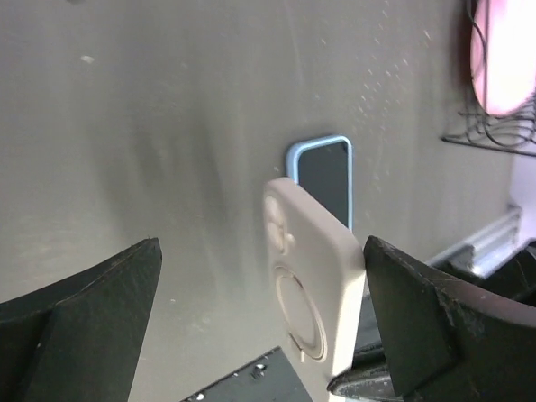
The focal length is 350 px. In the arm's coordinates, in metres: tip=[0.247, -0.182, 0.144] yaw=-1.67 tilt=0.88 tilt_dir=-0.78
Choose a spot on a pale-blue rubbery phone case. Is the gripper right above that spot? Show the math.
Pale-blue rubbery phone case: at (303, 146)
Spot straight below the gripper: (150, 195)
Error right in the picture ≈ 0.136 m
Error up in the picture ≈ 0.030 m
Picture right, in the arm's axes = (cos(yaw), sin(yaw)) = (cos(-1.67), sin(-1.67)) = (-0.099, -0.995)
Picture up, in the arm's axes = (-sin(yaw), cos(yaw)) = (0.995, -0.099)
Move = error right * picture right + error up * picture up = 0.136 * (-0.099, -0.995) + 0.030 * (0.995, -0.099) = (0.016, -0.138) m
New position = tip + move = (0.247, -0.182) + (0.016, -0.138) = (0.263, -0.320) m
Distance to move = sqrt(0.016^2 + (-0.138)^2) = 0.139 m
Lined up (within 0.02 m)? 0.139 >= 0.02, so no
